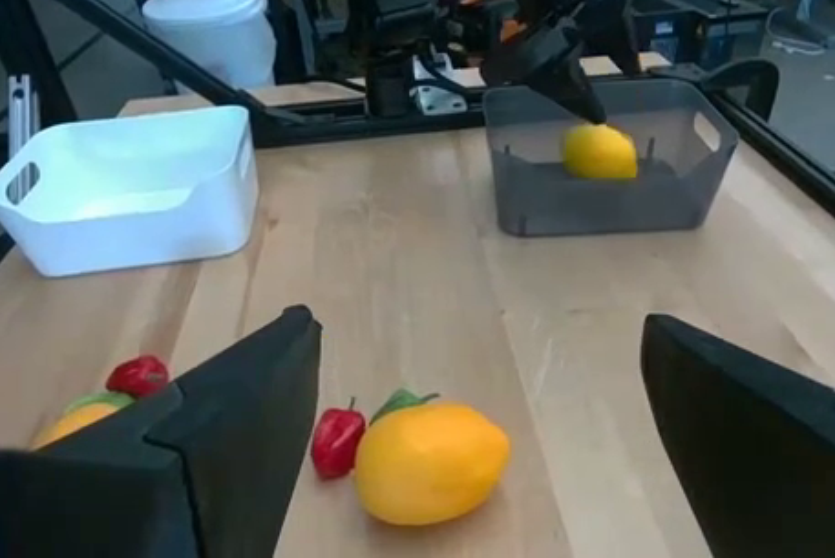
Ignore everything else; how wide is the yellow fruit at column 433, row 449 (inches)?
2.9 in.

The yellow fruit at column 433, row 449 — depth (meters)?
0.283 m.

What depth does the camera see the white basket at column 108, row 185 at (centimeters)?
57.5 cm.

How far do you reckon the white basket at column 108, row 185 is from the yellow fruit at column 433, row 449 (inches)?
18.0 in.

